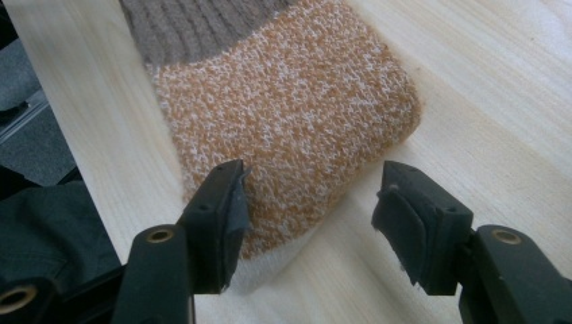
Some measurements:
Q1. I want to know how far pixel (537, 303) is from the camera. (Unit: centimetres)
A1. approximately 4.9cm

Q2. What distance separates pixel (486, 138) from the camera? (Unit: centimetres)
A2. approximately 13.5cm

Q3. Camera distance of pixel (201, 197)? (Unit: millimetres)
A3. approximately 76mm

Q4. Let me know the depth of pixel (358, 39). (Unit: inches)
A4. approximately 5.4in

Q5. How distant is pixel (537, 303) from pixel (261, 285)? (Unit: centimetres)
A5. approximately 10.8cm

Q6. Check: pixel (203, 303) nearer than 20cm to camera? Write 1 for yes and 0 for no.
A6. 1

